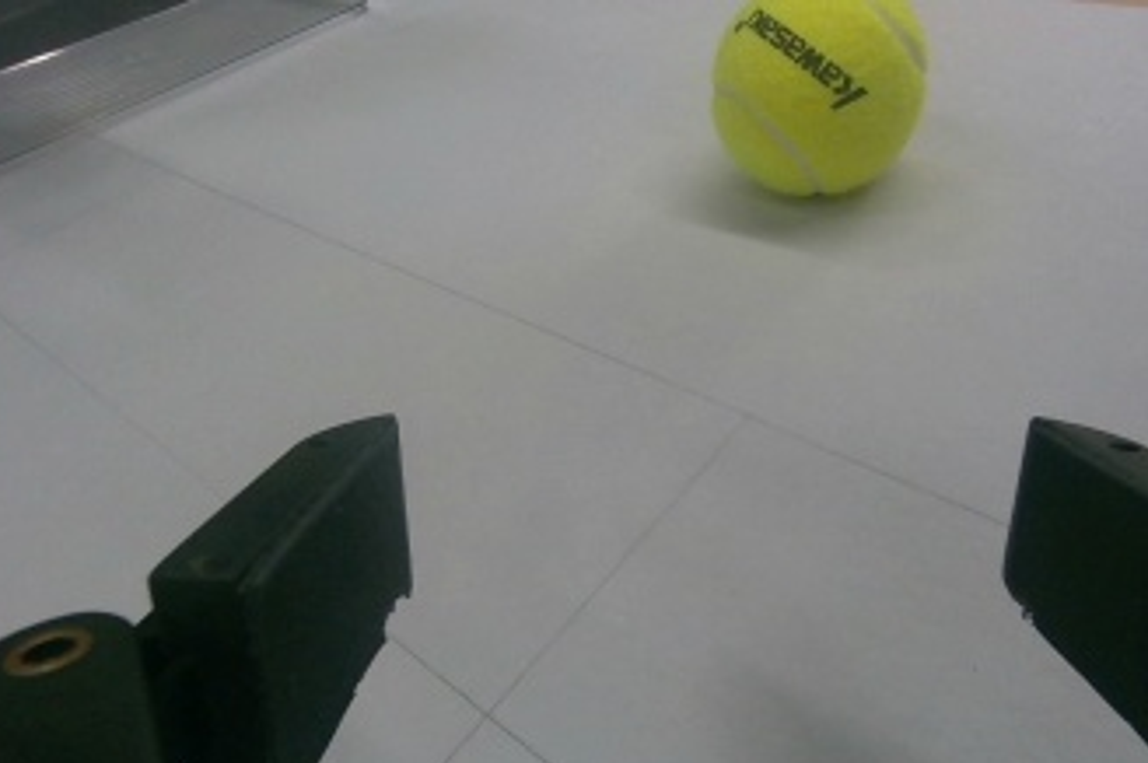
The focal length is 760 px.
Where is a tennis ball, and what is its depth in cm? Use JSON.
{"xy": [820, 61], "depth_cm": 21.2}
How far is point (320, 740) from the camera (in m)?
0.074
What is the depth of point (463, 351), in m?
0.222
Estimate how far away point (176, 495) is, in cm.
19.5
